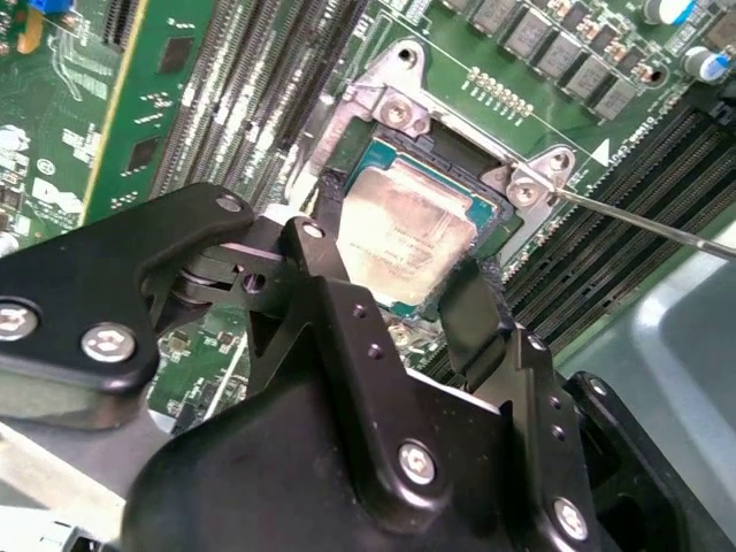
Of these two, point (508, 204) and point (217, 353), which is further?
point (217, 353)

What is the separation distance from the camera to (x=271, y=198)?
148 mm

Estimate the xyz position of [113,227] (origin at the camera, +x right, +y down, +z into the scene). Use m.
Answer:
(-0.045, -0.008, 0.081)

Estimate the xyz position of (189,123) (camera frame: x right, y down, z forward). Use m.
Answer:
(-0.052, -0.044, 0.133)

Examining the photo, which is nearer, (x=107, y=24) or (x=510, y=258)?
(x=107, y=24)

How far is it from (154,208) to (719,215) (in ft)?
0.545

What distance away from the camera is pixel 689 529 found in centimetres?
8.4

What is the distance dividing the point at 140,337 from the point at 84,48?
4.19 inches

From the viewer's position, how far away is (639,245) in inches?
5.99

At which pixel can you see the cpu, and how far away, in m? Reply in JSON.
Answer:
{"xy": [397, 224], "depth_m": 0.144}

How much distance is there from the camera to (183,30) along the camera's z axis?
10.8cm

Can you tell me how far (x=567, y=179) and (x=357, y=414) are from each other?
4.39 inches

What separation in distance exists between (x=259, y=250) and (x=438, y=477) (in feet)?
0.212

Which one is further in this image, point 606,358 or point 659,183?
point 606,358

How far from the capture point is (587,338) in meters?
0.176

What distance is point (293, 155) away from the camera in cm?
13.9

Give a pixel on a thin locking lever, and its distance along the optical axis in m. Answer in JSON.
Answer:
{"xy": [656, 228], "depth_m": 0.104}

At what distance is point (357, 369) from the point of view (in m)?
0.072

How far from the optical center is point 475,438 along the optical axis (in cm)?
8.3
